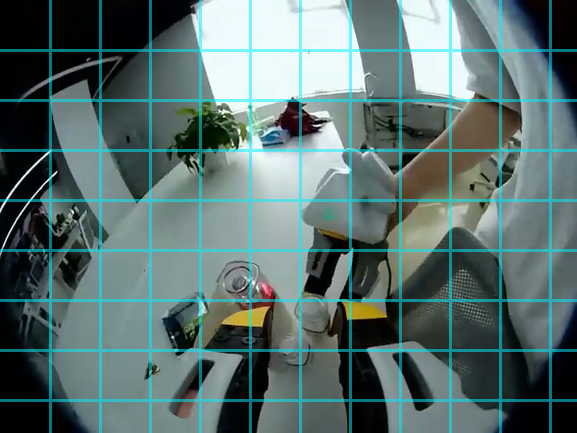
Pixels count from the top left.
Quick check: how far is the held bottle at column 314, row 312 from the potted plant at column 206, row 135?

805 millimeters or so.

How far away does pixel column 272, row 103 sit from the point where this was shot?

1917 millimeters.

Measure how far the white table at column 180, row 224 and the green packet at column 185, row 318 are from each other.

Estimated: 357 millimeters.

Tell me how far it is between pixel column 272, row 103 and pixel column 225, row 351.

About 2308 millimeters.

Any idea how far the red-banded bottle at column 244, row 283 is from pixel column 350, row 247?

144 millimeters or so.

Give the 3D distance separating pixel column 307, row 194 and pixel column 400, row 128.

Looks like 1881 millimeters.

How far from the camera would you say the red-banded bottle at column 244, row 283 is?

Its depth is about 150 millimeters.

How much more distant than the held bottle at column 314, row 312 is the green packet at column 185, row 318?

Something like 119 millimeters.

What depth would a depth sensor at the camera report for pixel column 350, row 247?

That's 234 millimeters.

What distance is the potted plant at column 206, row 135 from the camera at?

Its depth is about 714 millimeters.

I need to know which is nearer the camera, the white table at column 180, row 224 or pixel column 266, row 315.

Pixel column 266, row 315 is closer.

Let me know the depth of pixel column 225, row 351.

It's about 60 millimeters away.

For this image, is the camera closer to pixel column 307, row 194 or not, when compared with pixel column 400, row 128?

Yes.

